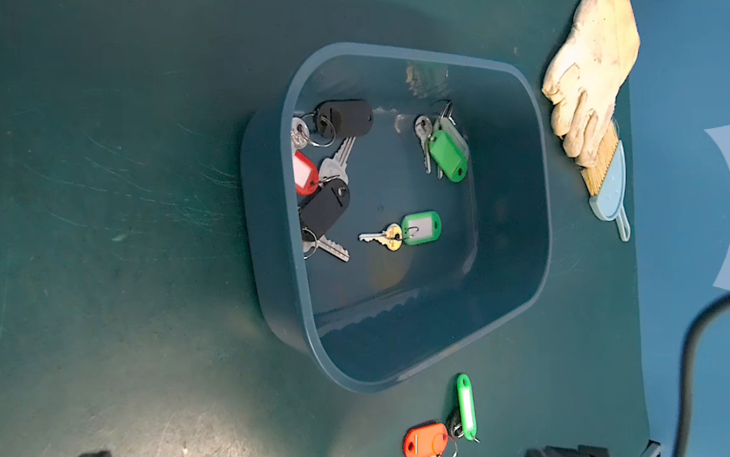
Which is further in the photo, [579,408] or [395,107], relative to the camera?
[579,408]

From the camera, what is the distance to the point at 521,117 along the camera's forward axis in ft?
1.117

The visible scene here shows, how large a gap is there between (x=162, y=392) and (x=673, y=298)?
28.84 inches

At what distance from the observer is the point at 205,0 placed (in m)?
0.217

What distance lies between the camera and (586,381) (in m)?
0.563

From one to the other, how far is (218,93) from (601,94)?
0.506 metres

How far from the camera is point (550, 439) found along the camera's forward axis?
49.8cm

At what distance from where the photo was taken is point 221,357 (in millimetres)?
229

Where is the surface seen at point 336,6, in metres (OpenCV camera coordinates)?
(-0.020, -0.139, 0.279)

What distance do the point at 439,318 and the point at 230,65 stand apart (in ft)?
0.679

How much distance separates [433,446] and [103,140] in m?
0.313

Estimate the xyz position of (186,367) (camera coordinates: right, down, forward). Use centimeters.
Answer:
(-9.3, 6.7, 21.6)

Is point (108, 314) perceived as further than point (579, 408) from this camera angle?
No

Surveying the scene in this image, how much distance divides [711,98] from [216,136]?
0.712 m

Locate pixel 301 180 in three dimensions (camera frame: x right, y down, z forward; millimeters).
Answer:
(-39, -27, 254)

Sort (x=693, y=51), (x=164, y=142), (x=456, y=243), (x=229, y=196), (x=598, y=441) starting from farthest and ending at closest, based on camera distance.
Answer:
(x=693, y=51) → (x=598, y=441) → (x=456, y=243) → (x=229, y=196) → (x=164, y=142)

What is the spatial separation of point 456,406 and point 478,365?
0.137 ft

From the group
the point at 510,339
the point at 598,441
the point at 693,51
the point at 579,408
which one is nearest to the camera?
the point at 510,339

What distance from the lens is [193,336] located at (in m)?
0.217

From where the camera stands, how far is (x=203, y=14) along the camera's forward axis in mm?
216

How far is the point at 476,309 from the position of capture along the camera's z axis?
1.054 ft

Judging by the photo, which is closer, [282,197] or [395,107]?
[282,197]

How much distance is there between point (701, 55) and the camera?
2.118 feet
